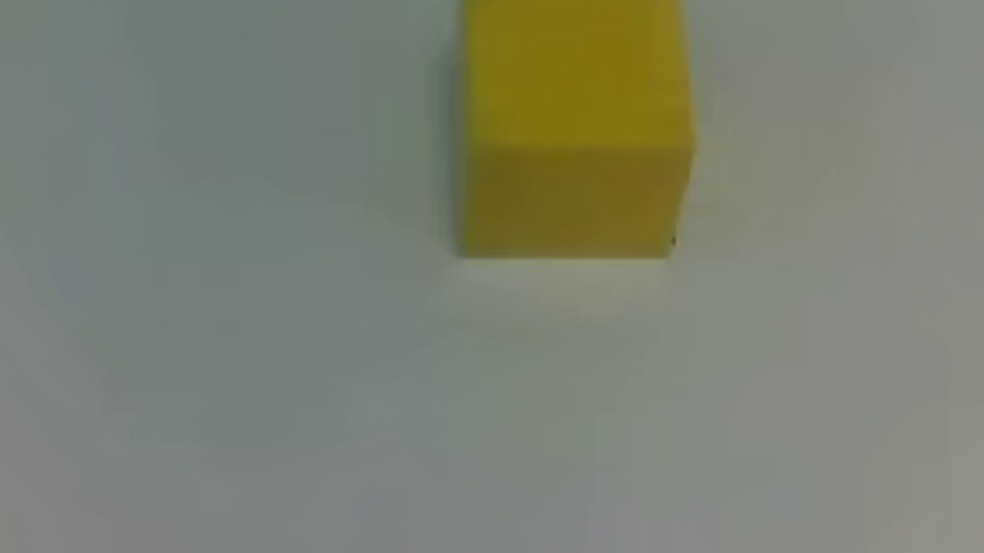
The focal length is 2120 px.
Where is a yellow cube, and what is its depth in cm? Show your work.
Position in the image: (572, 99)
Edges: (456, 119), (695, 119)
Size in the image = 695 − 456 = 239 px
True size ≈ 4.0 cm
Distance from the camera = focal length × true size / size in the image = 2120 × 4.0 / 239 = 35.5 cm
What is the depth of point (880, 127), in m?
0.410
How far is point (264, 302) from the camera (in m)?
0.387
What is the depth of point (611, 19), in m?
0.372
